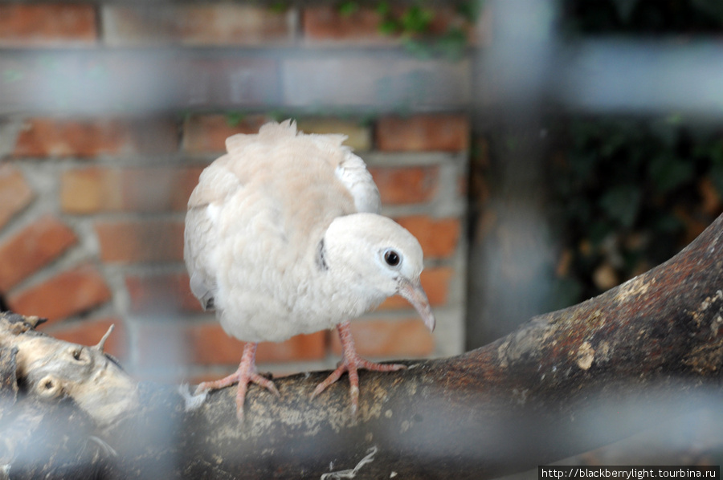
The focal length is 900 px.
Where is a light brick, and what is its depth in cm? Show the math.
Pixel: (375, 82)
Endpoints: (282, 79), (470, 83)
Apparent span = √((470 - 282)² + (83 - 79)²) = 188 px
Actual span ≈ 23.7 cm
Distance from the camera = focal length × actual span / apparent span = 900 × 23.7 / 188 = 113.5 cm
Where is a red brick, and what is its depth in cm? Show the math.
Pixel: (196, 25)
Endpoints: (103, 23), (292, 26)
Apparent span = √((292 - 103)² + (26 - 23)²) = 189 px
Actual span ≈ 22.3 cm
Distance from the camera = focal length × actual span / apparent span = 900 × 22.3 / 189 = 106.2 cm
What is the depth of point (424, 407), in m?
0.88
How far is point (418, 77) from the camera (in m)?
1.15
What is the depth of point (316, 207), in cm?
98.6
